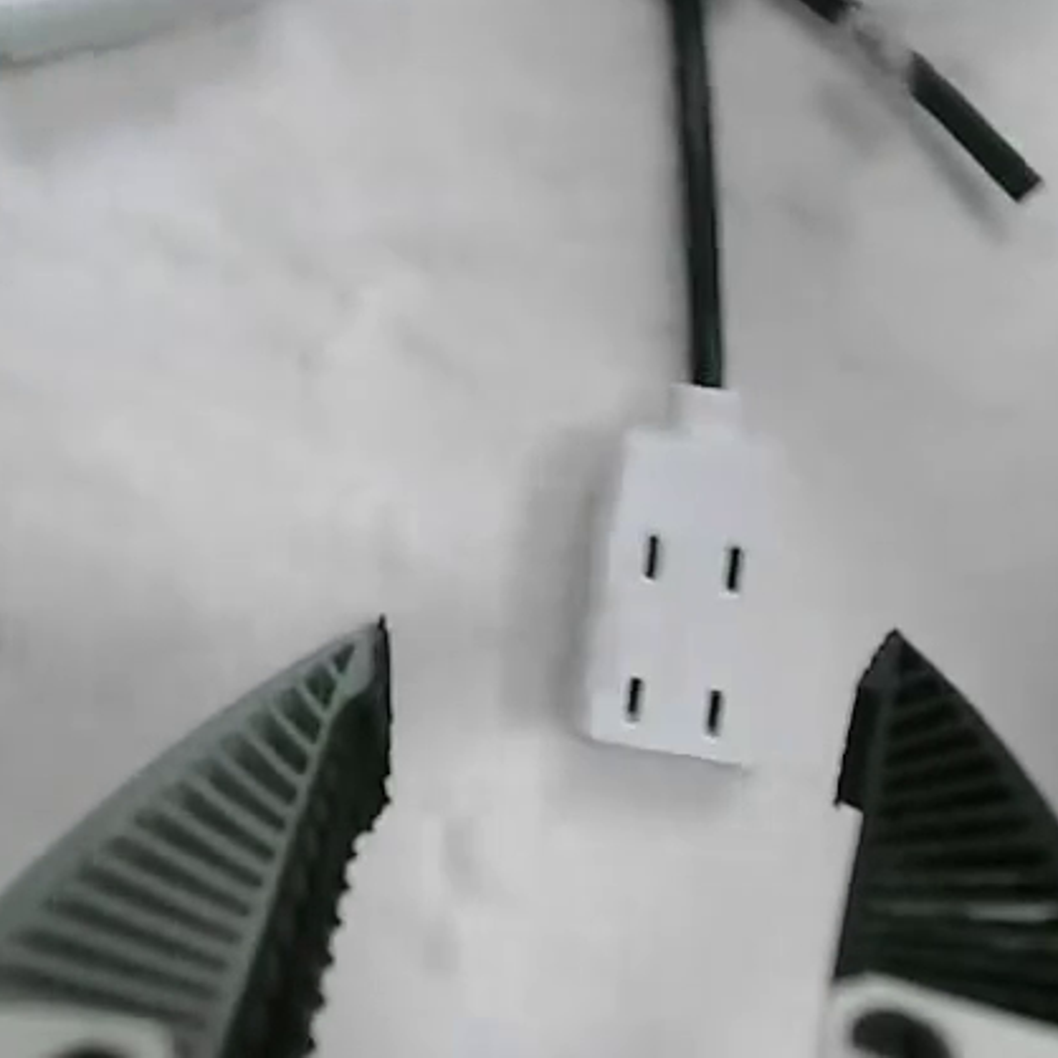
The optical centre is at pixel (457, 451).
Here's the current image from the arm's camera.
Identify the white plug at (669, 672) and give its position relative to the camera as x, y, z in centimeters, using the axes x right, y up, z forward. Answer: (3.4, -3.6, 18.8)
